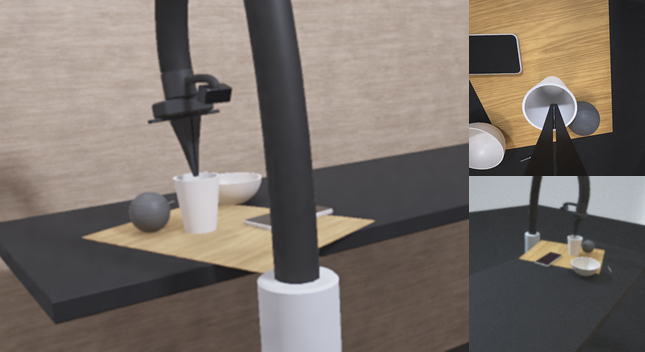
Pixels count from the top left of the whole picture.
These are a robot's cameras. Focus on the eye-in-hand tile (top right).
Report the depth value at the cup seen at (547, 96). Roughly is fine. 22 cm
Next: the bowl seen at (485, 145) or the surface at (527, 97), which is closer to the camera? The surface at (527, 97)
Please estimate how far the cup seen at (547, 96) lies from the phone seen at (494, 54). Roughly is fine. 13 cm
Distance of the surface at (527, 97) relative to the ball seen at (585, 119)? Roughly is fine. 10 cm
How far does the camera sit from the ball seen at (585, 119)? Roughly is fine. 17 cm
